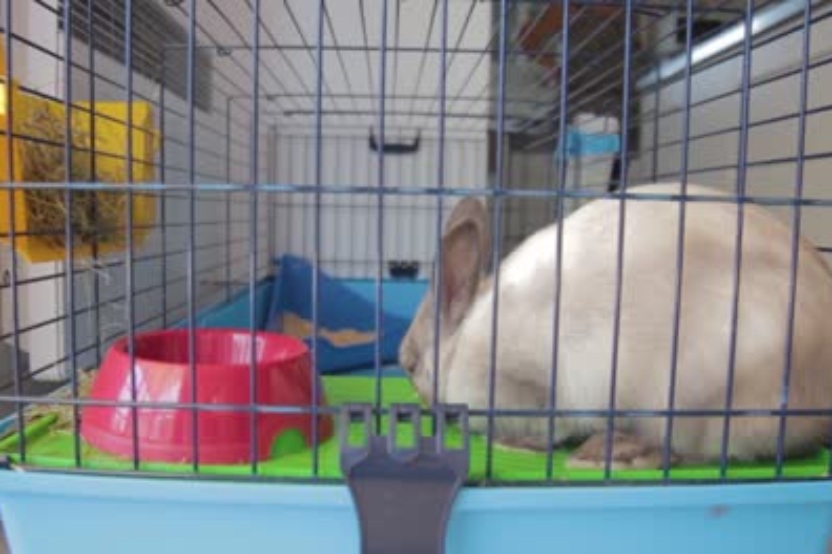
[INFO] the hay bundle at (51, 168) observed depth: 653mm
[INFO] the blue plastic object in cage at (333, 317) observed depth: 1210mm
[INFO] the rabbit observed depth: 597mm
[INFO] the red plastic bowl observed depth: 549mm
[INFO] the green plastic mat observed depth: 577mm
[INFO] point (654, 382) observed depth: 585mm
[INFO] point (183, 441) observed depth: 543mm
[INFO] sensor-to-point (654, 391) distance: 584mm
